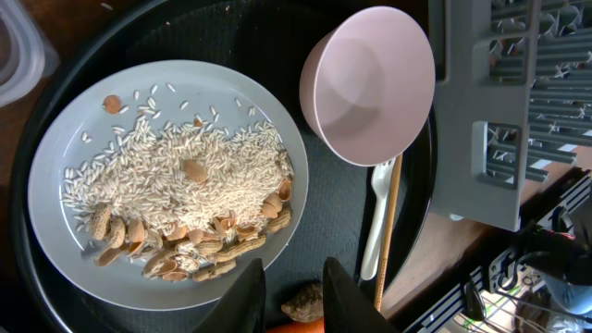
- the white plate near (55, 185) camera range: 185mm
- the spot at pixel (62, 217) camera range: 192mm
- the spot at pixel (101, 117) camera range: 190mm
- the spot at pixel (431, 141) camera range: 322mm
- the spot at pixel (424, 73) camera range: 256mm
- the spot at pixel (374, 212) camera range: 324mm
